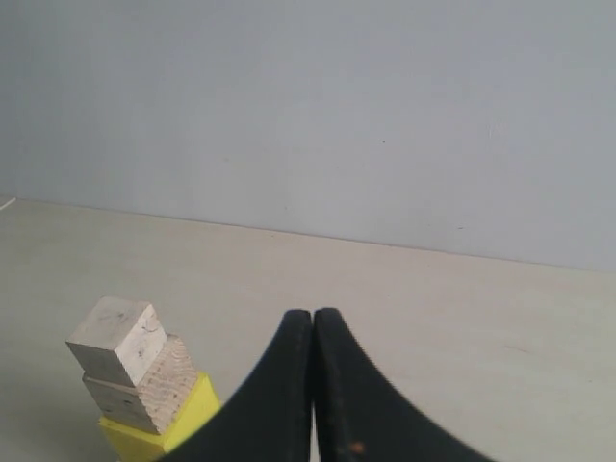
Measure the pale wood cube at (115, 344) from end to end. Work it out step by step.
Real span ≈ 6.6 cm
Endpoints: (90, 376), (149, 304)
Apparent span = √((149 − 90)² + (376 − 304)²) = 93 px
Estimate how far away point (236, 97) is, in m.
0.642
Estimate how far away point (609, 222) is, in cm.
54.7
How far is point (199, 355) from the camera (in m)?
0.566
